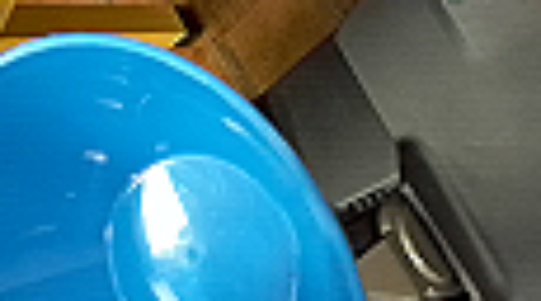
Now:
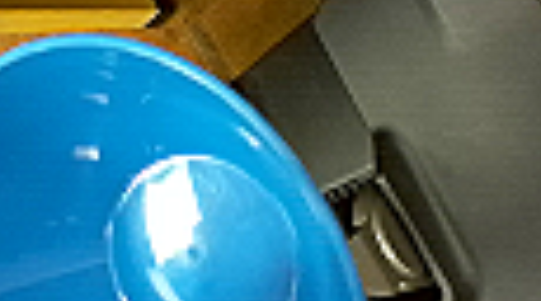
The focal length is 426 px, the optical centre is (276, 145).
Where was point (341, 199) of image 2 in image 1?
[367, 209]
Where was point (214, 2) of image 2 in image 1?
[238, 22]
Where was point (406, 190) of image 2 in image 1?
[432, 199]
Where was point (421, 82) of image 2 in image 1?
[442, 92]
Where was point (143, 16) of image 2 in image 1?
[173, 36]
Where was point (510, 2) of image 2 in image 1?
[528, 12]
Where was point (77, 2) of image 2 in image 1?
[111, 27]
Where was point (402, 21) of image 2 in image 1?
[422, 34]
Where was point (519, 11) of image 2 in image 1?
[537, 21]
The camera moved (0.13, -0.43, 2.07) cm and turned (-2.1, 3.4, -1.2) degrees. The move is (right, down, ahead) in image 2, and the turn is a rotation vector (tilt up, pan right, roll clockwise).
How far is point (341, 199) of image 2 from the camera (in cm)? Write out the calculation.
Match in image 1: (367, 209)
Lens distortion: small
With the camera's turn undone = (367, 209) rotated by (2.1, -3.4, 1.2) degrees = (339, 194)
Disparity in y = 194 - 199 = -5 px, too small to triangulate
Depth ≈ 59.8 cm
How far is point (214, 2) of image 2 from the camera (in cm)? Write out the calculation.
Match in image 1: (238, 22)
Lens distortion: small
With the camera's turn undone = (238, 22) rotated by (2.1, -3.4, 1.2) degrees = (215, 3)
Disparity in x = 215 - 214 = 1 px, too small to triangulate
Depth ≈ 97.4 cm
